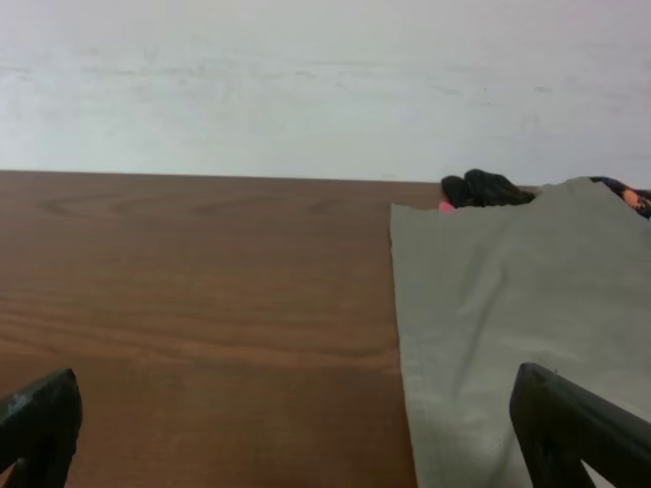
How far ahead of your fingertips is the fabric at <547, 282>, counting only the way the gripper faces? Don't use digits. -> Twenty-six centimetres
Left of the end effector or right of it, where's the fabric at <547, 282>? -> Right
